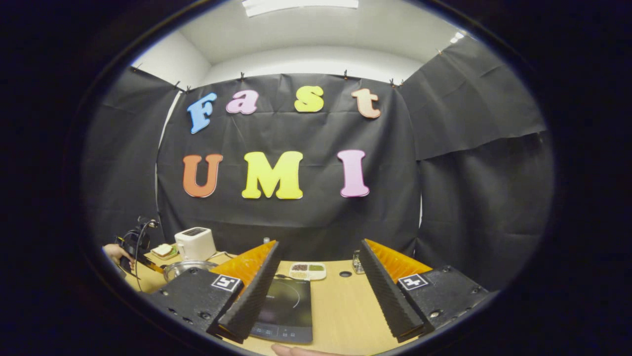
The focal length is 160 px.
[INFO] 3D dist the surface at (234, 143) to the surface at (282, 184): 446 millimeters
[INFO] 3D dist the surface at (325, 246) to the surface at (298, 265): 239 millimeters
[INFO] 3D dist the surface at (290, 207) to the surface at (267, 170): 275 millimeters
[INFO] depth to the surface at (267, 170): 883 millimeters
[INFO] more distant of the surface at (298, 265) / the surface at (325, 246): the surface at (325, 246)
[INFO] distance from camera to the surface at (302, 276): 549 millimeters
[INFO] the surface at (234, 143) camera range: 886 millimeters
